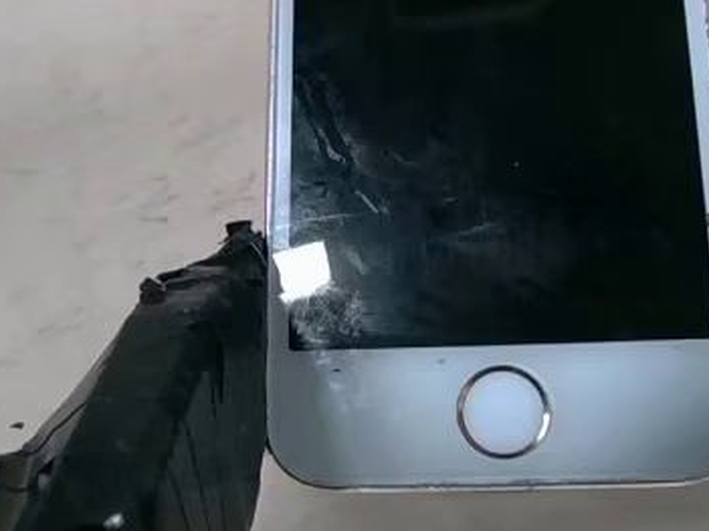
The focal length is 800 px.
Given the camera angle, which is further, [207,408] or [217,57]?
[217,57]

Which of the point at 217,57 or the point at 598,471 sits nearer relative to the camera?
the point at 598,471

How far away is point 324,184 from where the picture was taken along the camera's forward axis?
0.325ft

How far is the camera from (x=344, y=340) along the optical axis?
0.095m

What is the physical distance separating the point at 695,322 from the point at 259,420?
51 millimetres

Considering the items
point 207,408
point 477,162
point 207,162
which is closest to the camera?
point 207,408

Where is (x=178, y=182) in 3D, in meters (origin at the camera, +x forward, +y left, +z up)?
(0.119, 0.026, 0.012)

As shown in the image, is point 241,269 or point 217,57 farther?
point 217,57

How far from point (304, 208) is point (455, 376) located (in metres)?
0.027

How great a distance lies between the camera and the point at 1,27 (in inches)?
4.95

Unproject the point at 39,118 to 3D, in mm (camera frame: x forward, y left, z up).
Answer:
(123, 48, 23)

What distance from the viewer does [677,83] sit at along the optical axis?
0.093 m

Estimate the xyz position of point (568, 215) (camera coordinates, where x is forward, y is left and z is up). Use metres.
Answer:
(0.093, -0.025, 0.006)

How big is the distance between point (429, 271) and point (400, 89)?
23 mm

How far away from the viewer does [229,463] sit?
0.269 feet

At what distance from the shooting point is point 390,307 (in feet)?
0.311

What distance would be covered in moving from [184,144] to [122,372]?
0.180 feet

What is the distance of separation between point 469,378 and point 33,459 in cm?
4.6

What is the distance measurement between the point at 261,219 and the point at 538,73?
0.148ft

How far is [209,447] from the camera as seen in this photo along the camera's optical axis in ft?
0.246

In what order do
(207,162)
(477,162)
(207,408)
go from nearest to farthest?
(207,408) < (477,162) < (207,162)

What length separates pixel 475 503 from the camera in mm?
108

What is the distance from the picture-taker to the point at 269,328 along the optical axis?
0.097 m
